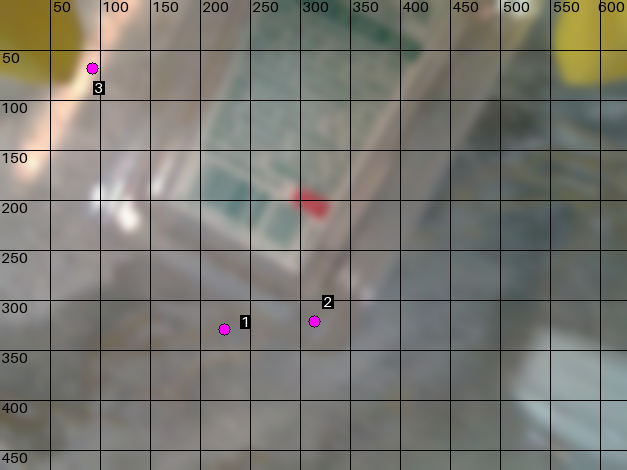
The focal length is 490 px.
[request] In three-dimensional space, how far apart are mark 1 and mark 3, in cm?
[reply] 8.7 centimetres
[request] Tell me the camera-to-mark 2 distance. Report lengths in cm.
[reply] 14.4 centimetres
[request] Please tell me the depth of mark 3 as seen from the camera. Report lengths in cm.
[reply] 14.8 centimetres
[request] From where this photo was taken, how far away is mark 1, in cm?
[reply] 14.7 centimetres
